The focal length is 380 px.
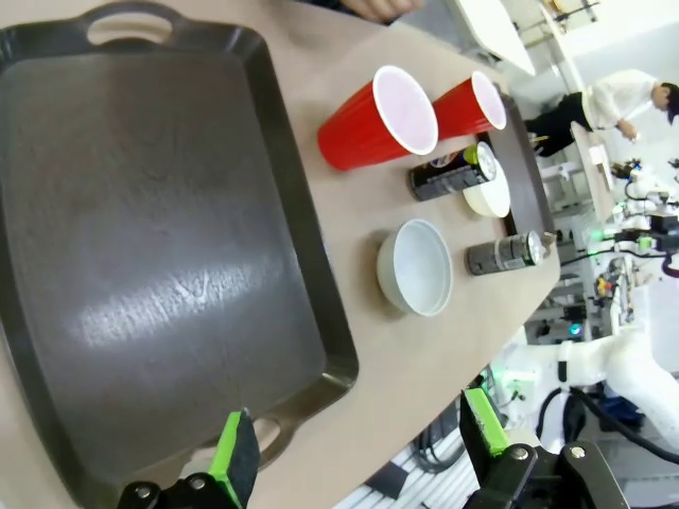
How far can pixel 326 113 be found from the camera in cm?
45.3

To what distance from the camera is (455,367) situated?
1.768ft

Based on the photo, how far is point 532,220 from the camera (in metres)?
0.796

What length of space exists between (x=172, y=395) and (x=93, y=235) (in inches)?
5.51

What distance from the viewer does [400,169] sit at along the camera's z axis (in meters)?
0.532

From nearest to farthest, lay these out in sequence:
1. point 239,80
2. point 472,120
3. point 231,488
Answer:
point 231,488 < point 239,80 < point 472,120

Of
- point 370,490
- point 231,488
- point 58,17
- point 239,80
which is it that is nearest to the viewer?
point 231,488

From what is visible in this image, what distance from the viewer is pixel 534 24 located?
2.840 m

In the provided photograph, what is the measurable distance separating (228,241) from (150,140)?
115 mm

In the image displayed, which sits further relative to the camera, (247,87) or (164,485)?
(247,87)

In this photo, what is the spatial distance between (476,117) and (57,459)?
61.7 cm

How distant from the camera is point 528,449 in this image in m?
0.086

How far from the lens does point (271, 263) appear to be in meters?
0.368

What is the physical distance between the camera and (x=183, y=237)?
308mm

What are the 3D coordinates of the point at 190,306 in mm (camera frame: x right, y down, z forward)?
(-117, 37, 304)

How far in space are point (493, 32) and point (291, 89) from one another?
1243 mm

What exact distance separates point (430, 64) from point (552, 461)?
0.726m

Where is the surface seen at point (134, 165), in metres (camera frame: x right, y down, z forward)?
(-0.162, -0.080, 0.282)

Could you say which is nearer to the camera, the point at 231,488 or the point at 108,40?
the point at 231,488

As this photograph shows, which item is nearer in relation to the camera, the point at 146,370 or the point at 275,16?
the point at 146,370

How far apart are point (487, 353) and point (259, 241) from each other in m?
0.441

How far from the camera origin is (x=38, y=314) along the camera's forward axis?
8.47 inches

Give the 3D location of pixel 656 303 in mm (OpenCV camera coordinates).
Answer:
(2885, 364, 2532)
